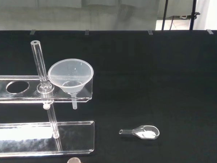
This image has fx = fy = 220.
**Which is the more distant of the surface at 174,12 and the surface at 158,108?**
surface at 174,12

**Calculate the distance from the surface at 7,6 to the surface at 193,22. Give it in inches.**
45.0

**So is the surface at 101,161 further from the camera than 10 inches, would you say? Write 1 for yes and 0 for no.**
1

